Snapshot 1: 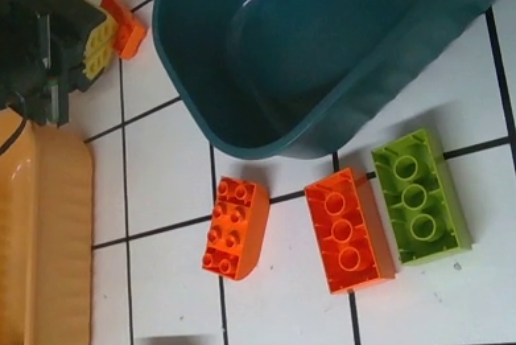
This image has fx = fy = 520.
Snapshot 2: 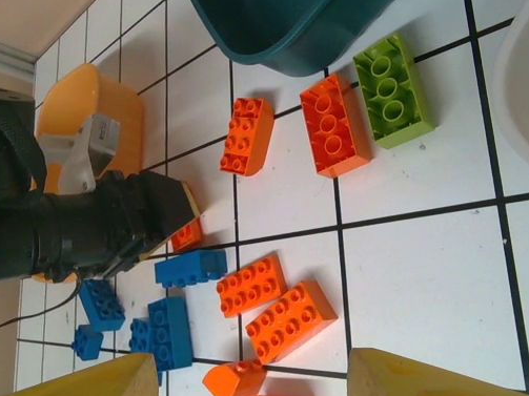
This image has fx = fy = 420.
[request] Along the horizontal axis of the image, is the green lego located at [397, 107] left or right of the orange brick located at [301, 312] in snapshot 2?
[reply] Right.
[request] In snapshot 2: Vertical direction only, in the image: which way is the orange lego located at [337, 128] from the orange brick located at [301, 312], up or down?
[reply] Up.
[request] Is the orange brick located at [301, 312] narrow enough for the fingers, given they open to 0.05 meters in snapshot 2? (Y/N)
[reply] Y.
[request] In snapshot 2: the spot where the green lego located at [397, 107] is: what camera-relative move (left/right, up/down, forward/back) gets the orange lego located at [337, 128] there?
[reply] 0.032 meters to the right, 0.008 meters up, 0.024 meters back.
